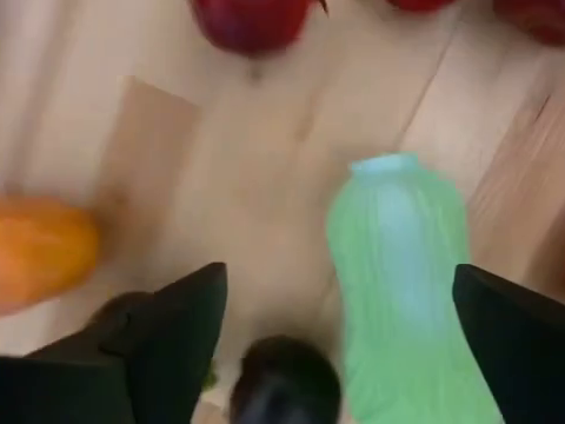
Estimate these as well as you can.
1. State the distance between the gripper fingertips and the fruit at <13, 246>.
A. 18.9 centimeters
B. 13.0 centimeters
B. 13.0 centimeters
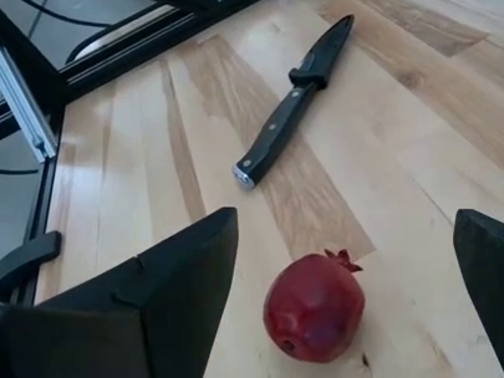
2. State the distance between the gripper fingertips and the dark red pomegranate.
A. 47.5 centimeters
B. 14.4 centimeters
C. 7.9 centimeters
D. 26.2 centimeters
C. 7.9 centimeters
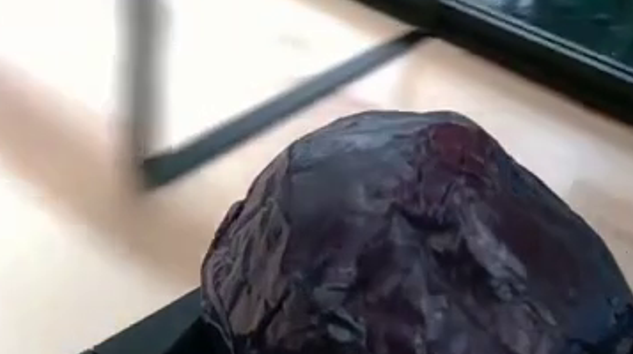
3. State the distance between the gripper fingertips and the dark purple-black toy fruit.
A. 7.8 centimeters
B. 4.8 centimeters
B. 4.8 centimeters
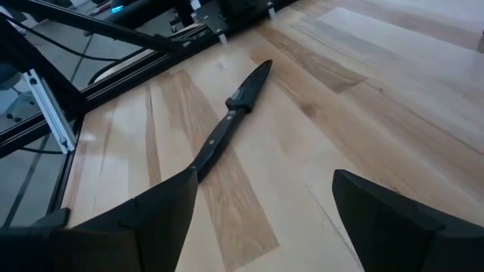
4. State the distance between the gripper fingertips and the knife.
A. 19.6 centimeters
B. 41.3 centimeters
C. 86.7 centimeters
A. 19.6 centimeters
